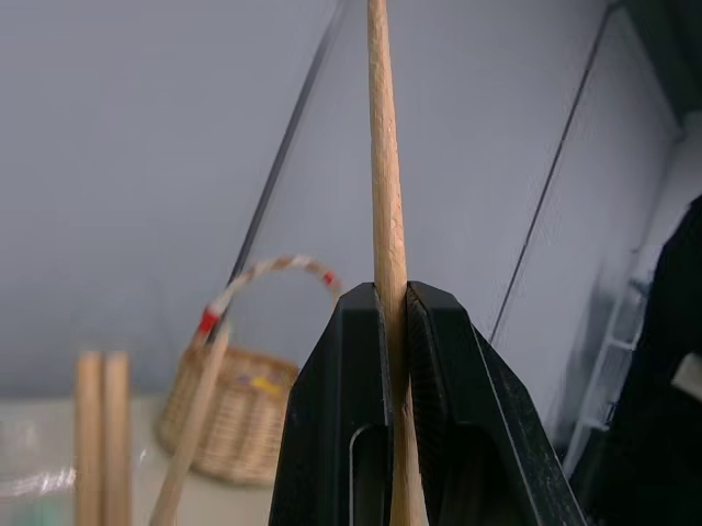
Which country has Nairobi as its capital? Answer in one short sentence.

Nairobi is the capital of Kenya.

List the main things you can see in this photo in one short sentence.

There are several thin light-coloured sticks, a black gripper, a small basket with a handle, and a pale grey wall.

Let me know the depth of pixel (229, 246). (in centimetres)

82.5

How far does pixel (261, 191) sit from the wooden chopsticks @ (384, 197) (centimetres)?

76.4

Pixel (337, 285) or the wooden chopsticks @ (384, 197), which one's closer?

wooden chopsticks @ (384, 197)

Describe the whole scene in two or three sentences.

A black gripper holds a thin, light-coloured stick upright in the middle of the view. Behind it, out of focus, are more sticks and a small woven basket with an arched handle on a pale surface. A pale grey wall with dark lines fills most of the background, and something dark is at the right edge.

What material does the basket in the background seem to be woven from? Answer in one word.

Wicker

